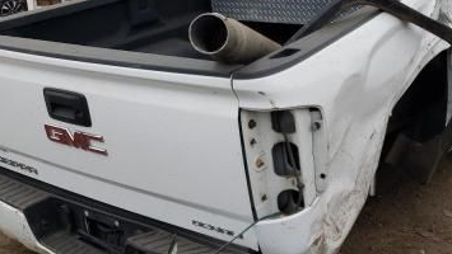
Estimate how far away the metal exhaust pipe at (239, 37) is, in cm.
216.0
